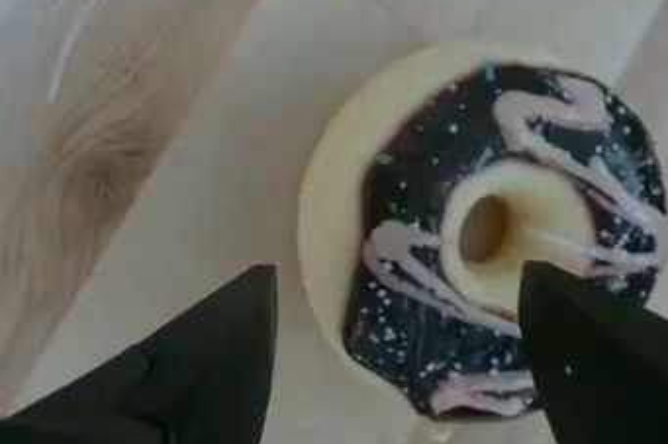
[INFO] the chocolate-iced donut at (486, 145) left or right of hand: right
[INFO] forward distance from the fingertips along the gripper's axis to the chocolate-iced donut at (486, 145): 0.02 m
